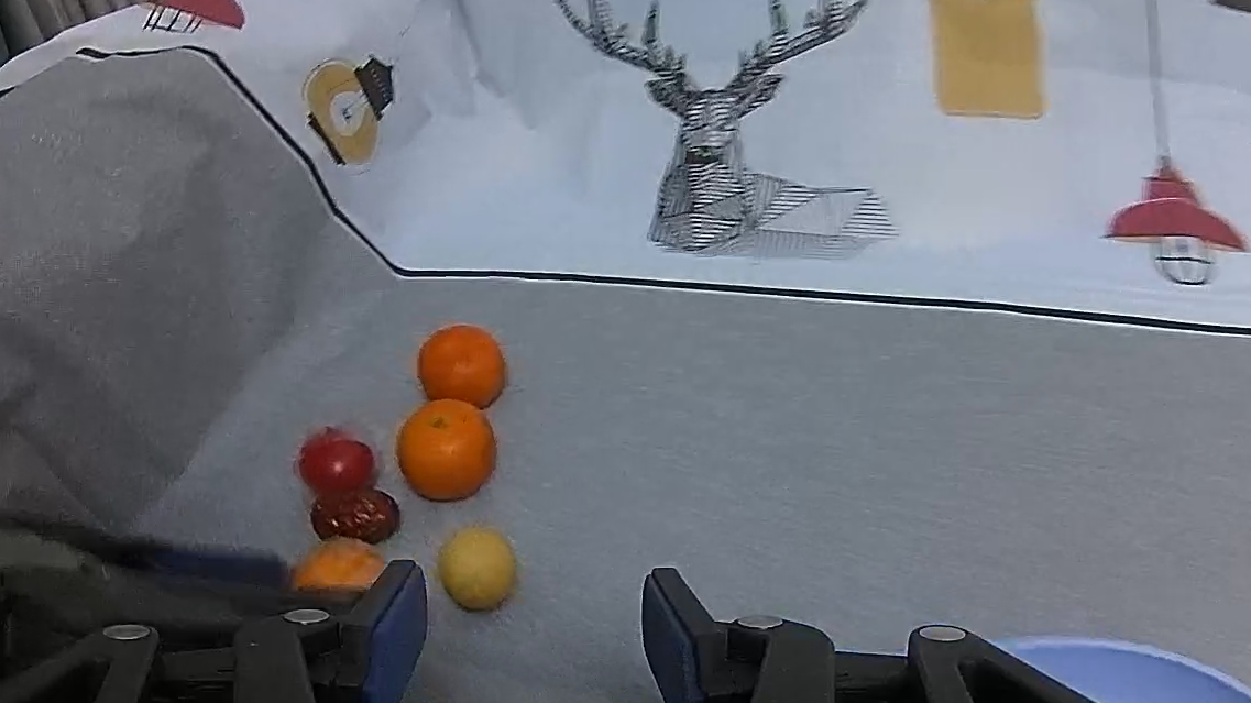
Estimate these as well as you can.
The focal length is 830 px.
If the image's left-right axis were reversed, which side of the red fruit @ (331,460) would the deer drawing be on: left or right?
Left.

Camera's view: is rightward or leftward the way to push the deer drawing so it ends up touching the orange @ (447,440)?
Leftward.

